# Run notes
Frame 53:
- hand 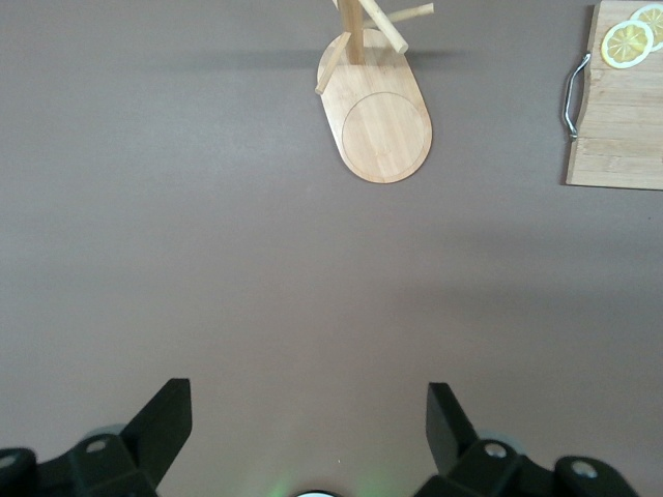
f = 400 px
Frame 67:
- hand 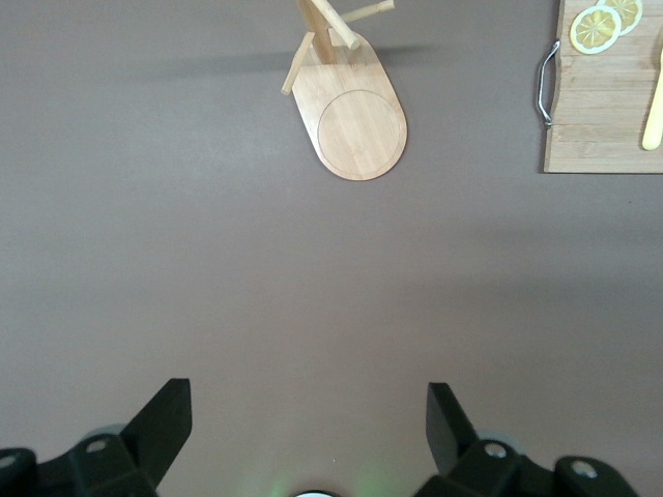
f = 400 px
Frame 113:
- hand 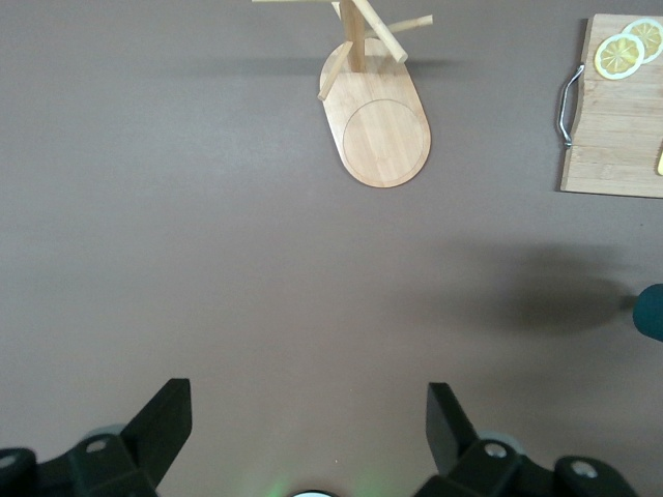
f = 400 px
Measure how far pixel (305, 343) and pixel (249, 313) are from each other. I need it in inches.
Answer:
Around 4.1 inches
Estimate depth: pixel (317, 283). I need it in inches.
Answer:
Around 25.5 inches
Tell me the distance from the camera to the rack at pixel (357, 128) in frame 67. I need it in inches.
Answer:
Around 22.8 inches
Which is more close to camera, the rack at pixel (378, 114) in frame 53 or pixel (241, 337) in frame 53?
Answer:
The rack at pixel (378, 114) in frame 53
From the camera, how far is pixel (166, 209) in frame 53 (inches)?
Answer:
Around 24.8 inches
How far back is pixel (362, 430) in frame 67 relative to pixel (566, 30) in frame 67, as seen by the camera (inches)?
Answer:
Around 5.7 inches
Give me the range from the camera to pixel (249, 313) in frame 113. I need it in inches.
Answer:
Around 26.1 inches
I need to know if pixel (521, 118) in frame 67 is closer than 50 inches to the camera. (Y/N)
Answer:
Y
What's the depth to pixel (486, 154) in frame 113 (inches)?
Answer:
Around 23.5 inches
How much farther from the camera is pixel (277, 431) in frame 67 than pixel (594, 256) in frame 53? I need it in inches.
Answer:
3.5 inches
